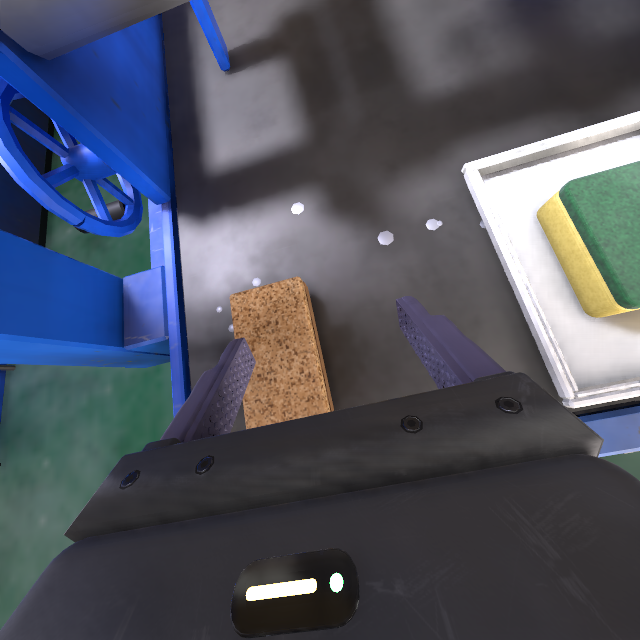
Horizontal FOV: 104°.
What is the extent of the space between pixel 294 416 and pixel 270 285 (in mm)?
101

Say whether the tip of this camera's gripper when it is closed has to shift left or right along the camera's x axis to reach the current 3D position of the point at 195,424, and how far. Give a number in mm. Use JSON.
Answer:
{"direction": "left", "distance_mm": 49}

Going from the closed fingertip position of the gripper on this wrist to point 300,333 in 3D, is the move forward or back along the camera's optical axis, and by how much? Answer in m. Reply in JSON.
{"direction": "forward", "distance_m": 0.033}

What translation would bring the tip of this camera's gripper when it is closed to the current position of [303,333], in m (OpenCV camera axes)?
(-0.013, 0.003, 0.033)

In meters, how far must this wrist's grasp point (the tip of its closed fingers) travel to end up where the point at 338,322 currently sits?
0.062

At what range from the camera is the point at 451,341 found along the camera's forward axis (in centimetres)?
9.5

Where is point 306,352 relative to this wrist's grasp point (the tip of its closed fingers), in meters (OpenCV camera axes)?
(-0.011, 0.016, 0.030)

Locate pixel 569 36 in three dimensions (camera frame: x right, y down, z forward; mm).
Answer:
(238, -270, 235)

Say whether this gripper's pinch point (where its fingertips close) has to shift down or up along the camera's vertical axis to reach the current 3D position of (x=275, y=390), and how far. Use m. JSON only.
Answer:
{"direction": "down", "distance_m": 0.044}

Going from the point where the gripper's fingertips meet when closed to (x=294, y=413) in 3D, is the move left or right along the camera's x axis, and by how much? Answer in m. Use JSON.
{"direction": "left", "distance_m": 0.019}

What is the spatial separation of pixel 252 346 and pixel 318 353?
0.168 feet

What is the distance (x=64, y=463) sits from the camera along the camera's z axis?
0.987 m

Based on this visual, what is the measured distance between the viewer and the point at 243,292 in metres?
0.202

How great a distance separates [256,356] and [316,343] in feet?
0.154

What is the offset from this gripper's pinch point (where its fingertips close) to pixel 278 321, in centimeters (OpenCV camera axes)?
(-3.3, -0.6, 3.8)

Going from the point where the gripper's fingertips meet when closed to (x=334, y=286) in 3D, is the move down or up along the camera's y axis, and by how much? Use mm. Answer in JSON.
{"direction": "up", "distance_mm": 37}

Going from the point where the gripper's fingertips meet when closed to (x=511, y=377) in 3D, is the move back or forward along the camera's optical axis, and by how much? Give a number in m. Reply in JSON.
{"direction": "back", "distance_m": 0.094}

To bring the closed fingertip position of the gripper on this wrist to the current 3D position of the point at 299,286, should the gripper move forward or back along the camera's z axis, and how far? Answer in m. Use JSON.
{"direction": "forward", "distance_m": 0.042}

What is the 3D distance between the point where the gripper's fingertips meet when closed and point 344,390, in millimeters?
71

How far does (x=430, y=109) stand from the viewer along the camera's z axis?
243 mm
